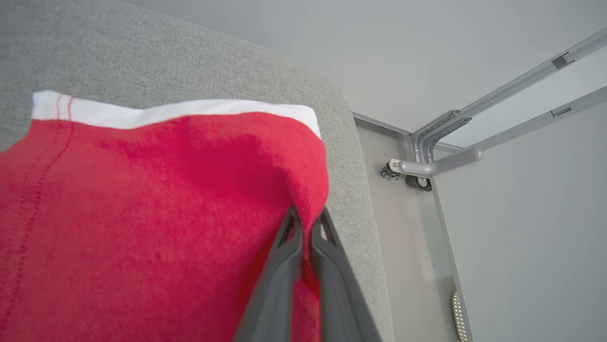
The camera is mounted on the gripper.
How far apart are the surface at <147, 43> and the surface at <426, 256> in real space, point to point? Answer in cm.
88.8

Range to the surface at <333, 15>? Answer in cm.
44.7

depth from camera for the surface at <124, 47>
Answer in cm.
16.9

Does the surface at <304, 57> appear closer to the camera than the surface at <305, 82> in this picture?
No.

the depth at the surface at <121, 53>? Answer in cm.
16.6

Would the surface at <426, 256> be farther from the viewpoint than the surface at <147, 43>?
Yes.

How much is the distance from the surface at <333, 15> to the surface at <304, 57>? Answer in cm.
10.9

